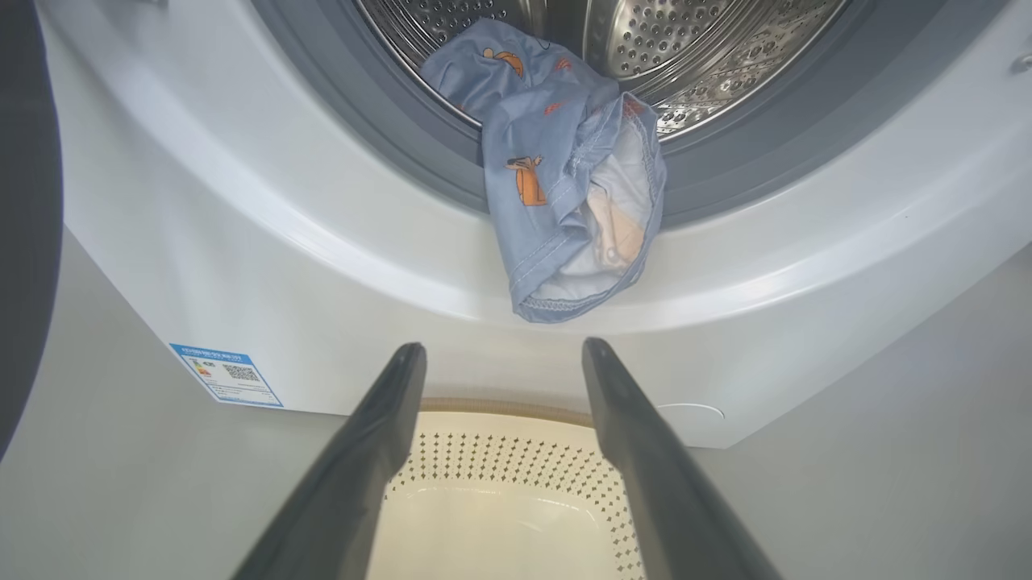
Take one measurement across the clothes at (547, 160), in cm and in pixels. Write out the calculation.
True size ≈ 9.3 cm
Edges: (485, 185), (657, 118)
Apparent size = √((657 − 485)² + (185 − 118)²) = 185 px
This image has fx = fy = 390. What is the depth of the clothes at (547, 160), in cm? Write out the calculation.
Distance from the camera = focal length × true size ÷ apparent size = 390 × 9.3 ÷ 185 = 19.6 cm
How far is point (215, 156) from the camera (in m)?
0.192
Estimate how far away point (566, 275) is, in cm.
20.2
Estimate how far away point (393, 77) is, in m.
0.221
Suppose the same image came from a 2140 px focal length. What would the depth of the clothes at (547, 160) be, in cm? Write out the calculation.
Distance from the camera = focal length × true size ÷ apparent size = 2140 × 9.3 ÷ 185 = 107.6 cm
